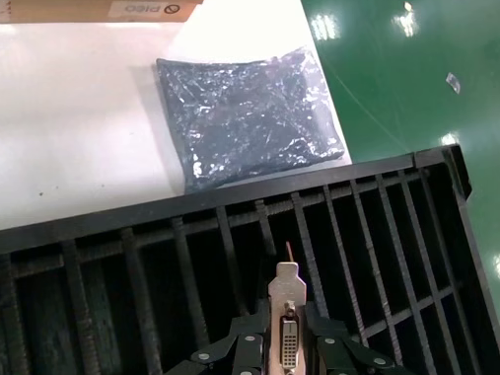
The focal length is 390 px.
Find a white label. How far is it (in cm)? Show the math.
Location: (121, 8)
Endpoints: (110, 8), (179, 10)
Span in pixels = √((179 - 110)² + (10 - 8)²) = 69 px
True span ≈ 7.9 cm
Distance = focal length · true span / span in pixels = 390 · 7.9 / 69 = 44.7 cm
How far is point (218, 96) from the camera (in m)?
0.48
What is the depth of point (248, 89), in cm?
49.9
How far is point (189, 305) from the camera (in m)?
0.31
